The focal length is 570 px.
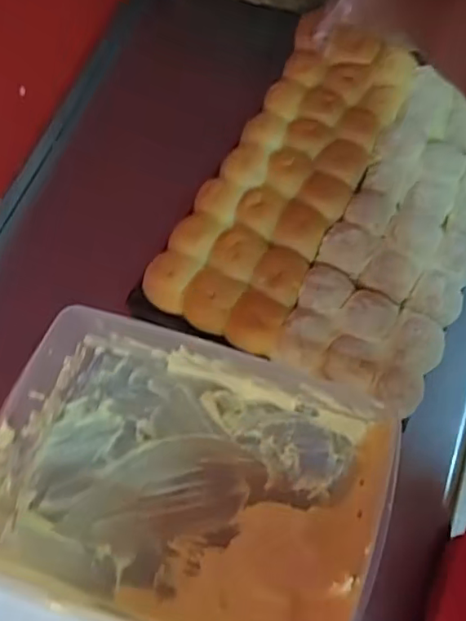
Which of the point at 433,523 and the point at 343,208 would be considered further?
the point at 343,208

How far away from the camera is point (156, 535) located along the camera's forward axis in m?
0.550

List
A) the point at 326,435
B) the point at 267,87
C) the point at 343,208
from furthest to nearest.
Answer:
1. the point at 267,87
2. the point at 343,208
3. the point at 326,435

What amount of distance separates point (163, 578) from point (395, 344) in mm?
319

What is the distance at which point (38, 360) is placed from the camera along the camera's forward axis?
548 millimetres

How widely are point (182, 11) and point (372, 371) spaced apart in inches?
26.50

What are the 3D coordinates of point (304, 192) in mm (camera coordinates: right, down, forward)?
(81, -130, 644)

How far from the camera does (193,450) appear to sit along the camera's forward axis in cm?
58.1

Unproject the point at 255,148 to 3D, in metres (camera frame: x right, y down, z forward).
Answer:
(0.028, -0.185, 0.680)

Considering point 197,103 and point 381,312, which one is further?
point 197,103

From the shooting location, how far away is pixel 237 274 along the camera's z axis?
0.610 m

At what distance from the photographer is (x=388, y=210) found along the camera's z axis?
0.627m

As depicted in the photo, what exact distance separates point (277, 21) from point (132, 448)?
645mm

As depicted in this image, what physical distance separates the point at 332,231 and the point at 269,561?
342 millimetres

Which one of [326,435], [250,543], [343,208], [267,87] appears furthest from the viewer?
[267,87]

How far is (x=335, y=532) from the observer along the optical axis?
51.5 cm

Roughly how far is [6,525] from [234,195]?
0.413 metres

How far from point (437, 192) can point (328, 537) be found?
39.4 cm

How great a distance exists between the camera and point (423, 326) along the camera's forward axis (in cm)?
57.0

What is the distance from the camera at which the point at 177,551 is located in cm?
54.3

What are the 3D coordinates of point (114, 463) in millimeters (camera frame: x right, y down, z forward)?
(-118, 156, 581)

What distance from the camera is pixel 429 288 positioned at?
0.579 meters

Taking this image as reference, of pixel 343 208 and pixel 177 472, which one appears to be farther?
pixel 343 208
